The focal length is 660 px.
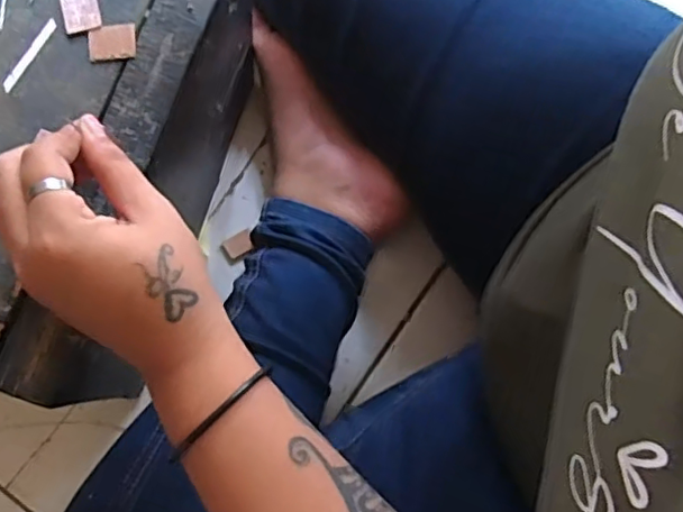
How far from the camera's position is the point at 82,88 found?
1.075 ft

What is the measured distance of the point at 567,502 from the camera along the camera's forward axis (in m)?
0.22

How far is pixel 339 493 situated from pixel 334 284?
209 mm

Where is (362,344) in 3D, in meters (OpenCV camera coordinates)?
(0.015, 0.069, 0.523)

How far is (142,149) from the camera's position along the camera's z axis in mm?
326

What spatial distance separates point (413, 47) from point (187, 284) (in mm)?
252

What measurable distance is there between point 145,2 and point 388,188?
0.21 metres

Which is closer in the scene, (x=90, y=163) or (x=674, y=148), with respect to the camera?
(x=674, y=148)

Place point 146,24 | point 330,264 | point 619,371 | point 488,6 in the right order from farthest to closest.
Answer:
point 330,264
point 488,6
point 146,24
point 619,371

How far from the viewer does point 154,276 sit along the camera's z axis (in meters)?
0.26

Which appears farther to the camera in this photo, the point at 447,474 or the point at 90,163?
the point at 447,474

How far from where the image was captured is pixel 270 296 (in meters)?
0.45

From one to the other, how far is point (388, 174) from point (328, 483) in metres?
0.26

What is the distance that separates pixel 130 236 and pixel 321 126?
251 mm

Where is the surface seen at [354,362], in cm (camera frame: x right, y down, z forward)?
(0.9, 8.3, 51.8)

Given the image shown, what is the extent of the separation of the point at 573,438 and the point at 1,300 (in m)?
0.25

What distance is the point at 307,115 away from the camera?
1.606 ft

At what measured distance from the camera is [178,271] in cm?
26.9

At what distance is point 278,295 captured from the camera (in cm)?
45.5

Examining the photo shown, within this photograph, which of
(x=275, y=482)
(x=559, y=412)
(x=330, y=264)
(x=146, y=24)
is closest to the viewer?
(x=559, y=412)

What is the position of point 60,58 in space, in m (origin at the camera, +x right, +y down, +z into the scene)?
(-0.148, -0.104, 0.329)

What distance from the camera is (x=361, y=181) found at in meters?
0.48
